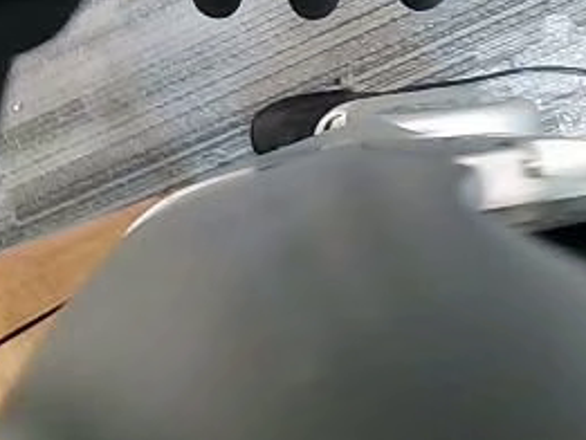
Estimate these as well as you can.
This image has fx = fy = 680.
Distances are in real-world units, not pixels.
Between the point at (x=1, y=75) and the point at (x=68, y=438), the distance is 61 millimeters.
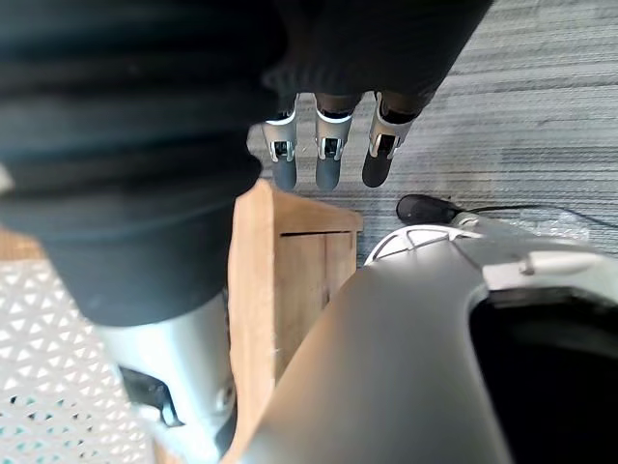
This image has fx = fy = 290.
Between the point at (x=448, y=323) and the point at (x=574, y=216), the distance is 674 millimeters.
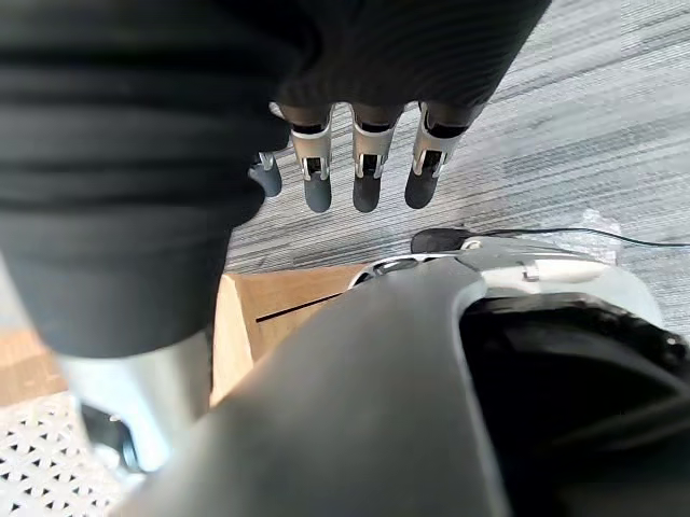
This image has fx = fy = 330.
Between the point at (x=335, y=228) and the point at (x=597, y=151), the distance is 501 millimeters.
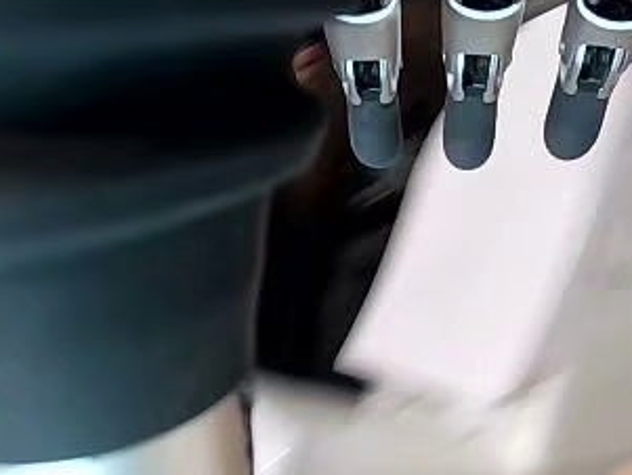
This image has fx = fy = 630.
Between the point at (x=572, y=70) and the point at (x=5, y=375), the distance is 131 millimeters.
